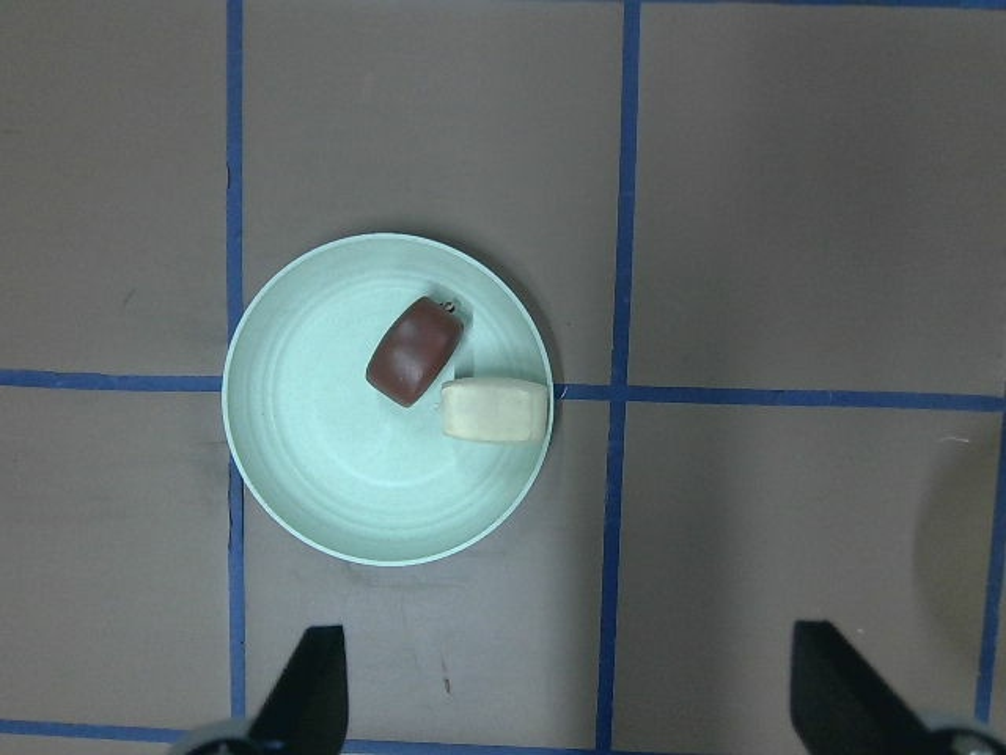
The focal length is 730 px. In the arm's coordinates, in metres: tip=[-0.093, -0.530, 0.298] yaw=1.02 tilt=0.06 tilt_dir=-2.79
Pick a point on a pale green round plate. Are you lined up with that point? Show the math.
Pale green round plate: pixel (357, 472)
Where the gripper would land: (548, 444)
Error right in the image ~ -0.120 m
Error up in the image ~ -0.021 m
Image right, in the arm's axes = (cos(yaw), sin(yaw)) = (cos(1.02), sin(1.02)) = (0.523, 0.852)
Image up, in the arm's axes = (-sin(yaw), cos(yaw)) = (-0.852, 0.523)
Move = error right * image right + error up * image up = -0.120 * (0.523, 0.852) + (-0.021) * (-0.852, 0.523) = (-0.045, -0.113) m
Goal = tip + move = (-0.093, -0.530) + (-0.045, -0.113) = (-0.138, -0.643) m
Distance to move = sqrt((-0.045)**2 + (-0.113)**2) = 0.122 m
Lined up (within 0.02 m)? 0.122 >= 0.02, so no
